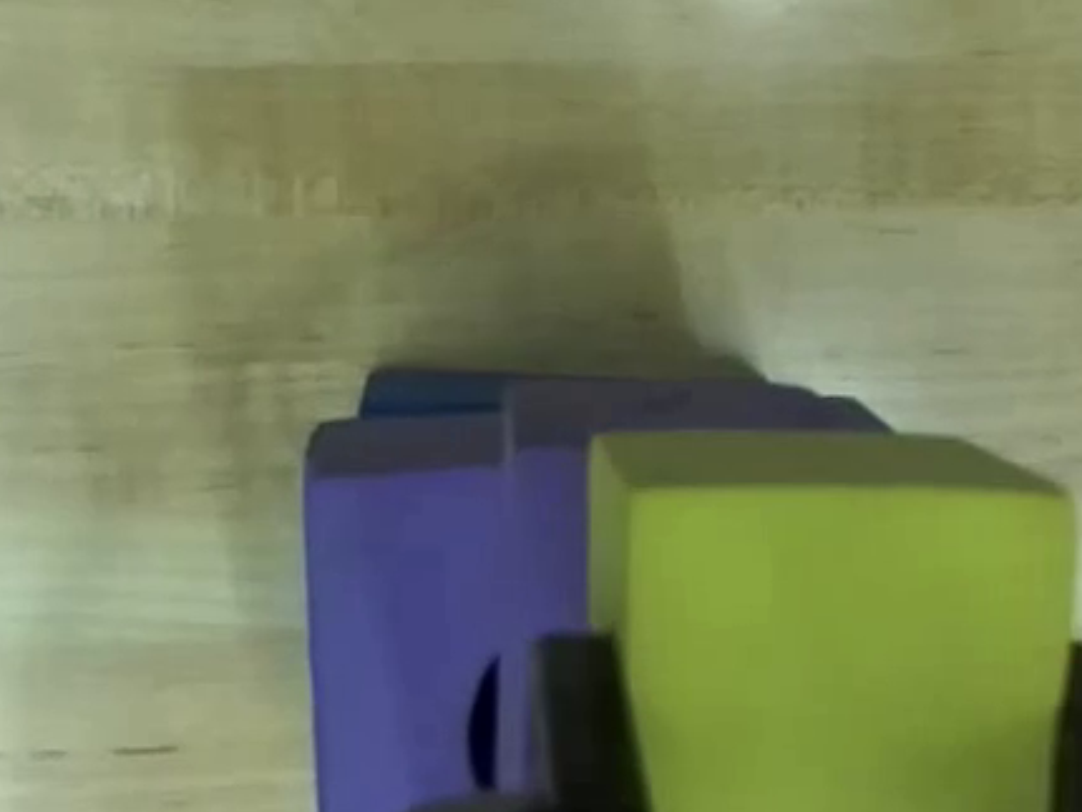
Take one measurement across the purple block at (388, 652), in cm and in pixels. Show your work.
Physical size: about 2.3 cm
Edge pixels: (311, 655), (497, 648)
Apparent size = sqrt((497 - 311)^2 + (655 - 648)^2) = 186 px
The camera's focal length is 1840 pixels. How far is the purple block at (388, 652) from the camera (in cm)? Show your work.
Depth = focal length * physical size / apparent size = 1840 * 2.3 / 186 = 22.8 cm
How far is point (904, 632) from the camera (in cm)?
15.4
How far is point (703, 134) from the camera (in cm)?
32.6
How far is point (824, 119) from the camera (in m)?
0.33
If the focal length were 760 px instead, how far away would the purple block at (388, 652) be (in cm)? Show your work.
Depth = focal length * physical size / apparent size = 760 * 2.3 / 186 = 9.4 cm
